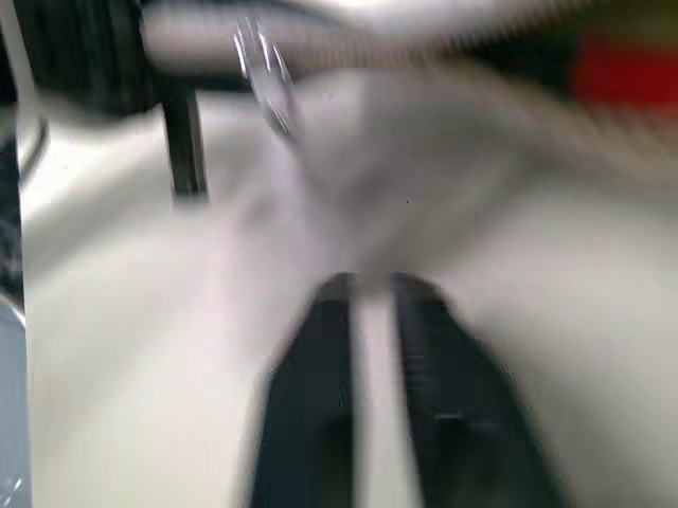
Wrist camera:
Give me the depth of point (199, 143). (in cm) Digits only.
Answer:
14.7
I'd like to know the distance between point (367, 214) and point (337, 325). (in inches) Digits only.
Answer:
3.1
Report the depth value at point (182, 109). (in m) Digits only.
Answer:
0.126
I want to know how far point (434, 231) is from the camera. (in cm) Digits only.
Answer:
12.6
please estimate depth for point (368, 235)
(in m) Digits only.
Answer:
0.138
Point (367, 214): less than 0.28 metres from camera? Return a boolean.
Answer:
True
